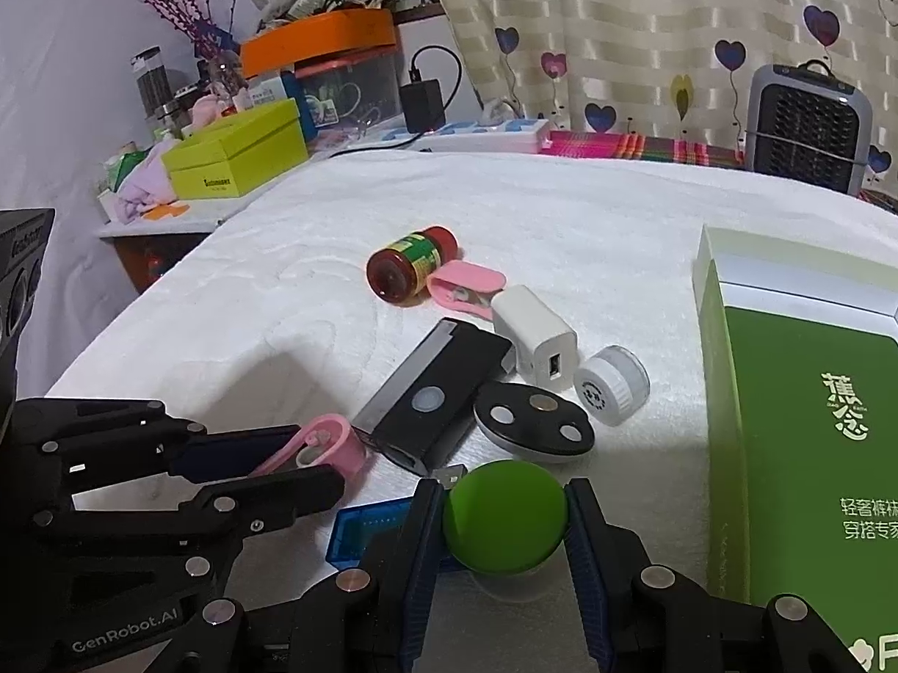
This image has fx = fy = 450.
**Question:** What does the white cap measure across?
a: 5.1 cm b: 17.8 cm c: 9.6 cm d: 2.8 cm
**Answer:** d: 2.8 cm

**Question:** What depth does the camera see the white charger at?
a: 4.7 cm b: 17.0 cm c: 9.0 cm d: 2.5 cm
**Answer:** b: 17.0 cm

